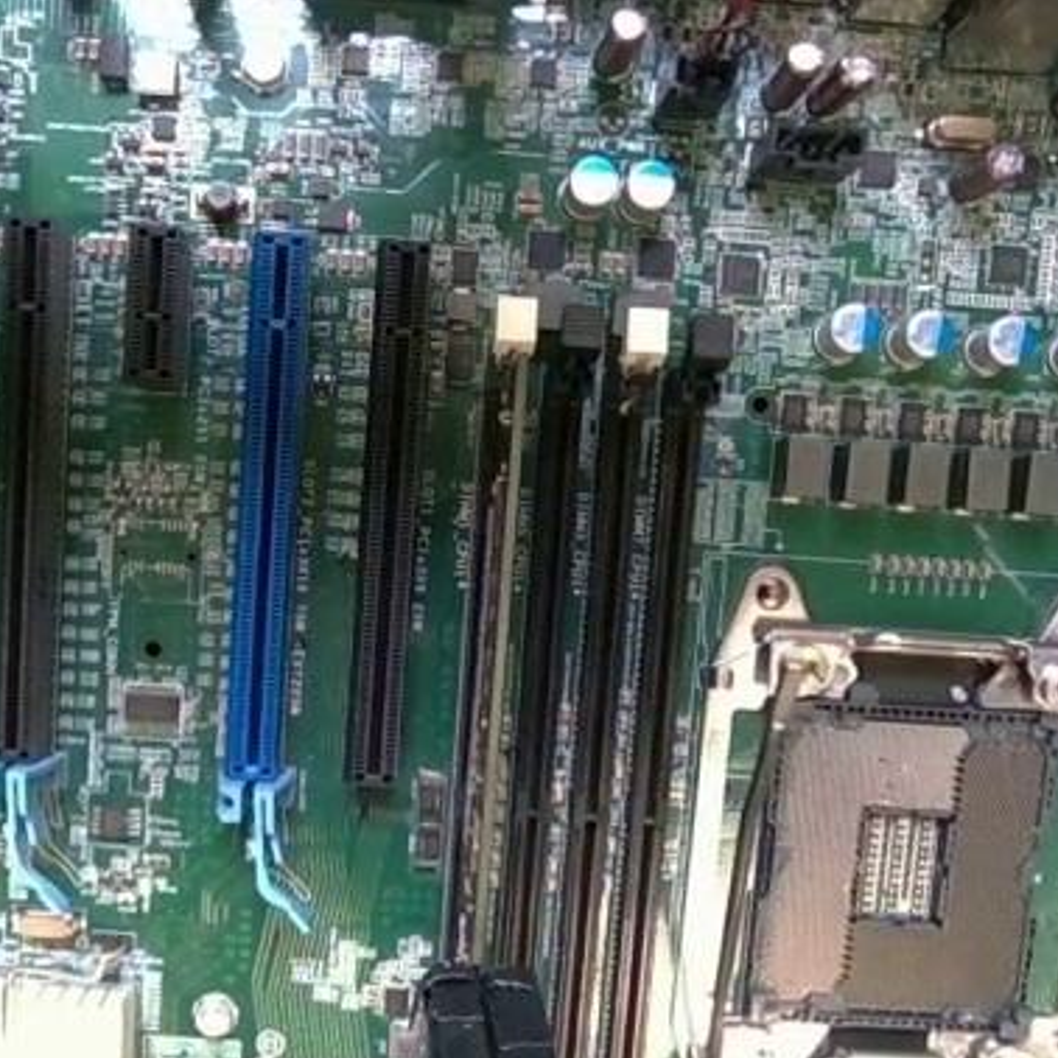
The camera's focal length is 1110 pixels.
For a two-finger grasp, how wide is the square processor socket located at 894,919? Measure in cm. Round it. It measures about 5 centimeters.
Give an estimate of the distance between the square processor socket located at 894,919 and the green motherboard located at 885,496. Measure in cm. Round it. The distance is about 7 centimeters.
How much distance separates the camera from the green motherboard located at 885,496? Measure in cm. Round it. I'd say 18 centimeters.
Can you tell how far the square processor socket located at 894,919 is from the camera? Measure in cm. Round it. Looks like 20 centimeters.
